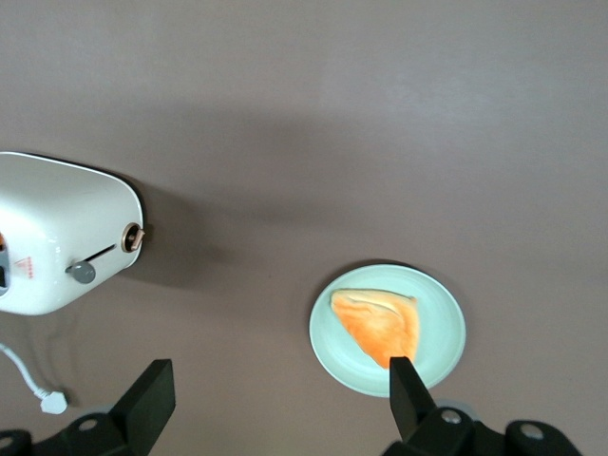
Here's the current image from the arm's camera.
### how much do i slide the jaws over and up or down so they're lined up on the toaster at 57,232
I need it in meters.
left 0.238 meters; up 0.024 meters

### How far is the button at 81,274 laterally from where the fingertips are? I need it in meters.
left 0.219 meters

### Let me know the depth of the button at 81,274. I need it in meters.
0.364 meters

